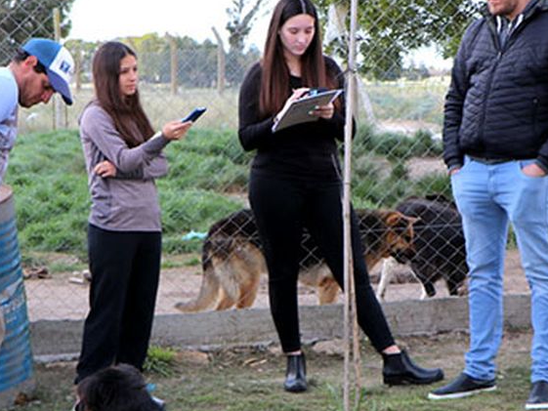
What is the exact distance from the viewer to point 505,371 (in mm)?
5964

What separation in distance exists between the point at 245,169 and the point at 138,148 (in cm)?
714

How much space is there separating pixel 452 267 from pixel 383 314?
5.65 ft

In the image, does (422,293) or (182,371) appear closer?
(182,371)

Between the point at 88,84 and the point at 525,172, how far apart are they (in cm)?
251

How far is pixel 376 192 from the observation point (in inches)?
430

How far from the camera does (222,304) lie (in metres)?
6.68

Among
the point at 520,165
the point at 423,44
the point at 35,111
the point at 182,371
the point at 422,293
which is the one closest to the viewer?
the point at 520,165

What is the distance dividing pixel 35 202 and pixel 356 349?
6859mm

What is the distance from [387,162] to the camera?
38.6 feet

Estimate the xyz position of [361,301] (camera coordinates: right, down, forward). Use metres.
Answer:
(0.41, 0.44, 5.49)

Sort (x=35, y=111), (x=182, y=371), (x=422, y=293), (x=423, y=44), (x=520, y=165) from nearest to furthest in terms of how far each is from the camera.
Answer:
(x=520, y=165) < (x=182, y=371) < (x=422, y=293) < (x=423, y=44) < (x=35, y=111)

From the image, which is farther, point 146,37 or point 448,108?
point 146,37

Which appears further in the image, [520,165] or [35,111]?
[35,111]

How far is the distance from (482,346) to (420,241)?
6.27 ft

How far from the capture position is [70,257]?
9.51 meters

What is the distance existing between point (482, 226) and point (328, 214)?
0.70 m

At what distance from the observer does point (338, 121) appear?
542 centimetres

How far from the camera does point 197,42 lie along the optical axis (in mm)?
8660

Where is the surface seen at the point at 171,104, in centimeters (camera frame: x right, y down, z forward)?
(-77, -76, 891)

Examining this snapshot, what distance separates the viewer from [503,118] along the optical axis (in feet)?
16.7

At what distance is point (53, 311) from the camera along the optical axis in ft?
24.5

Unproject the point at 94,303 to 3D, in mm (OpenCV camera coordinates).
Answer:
(-788, 427, 5203)
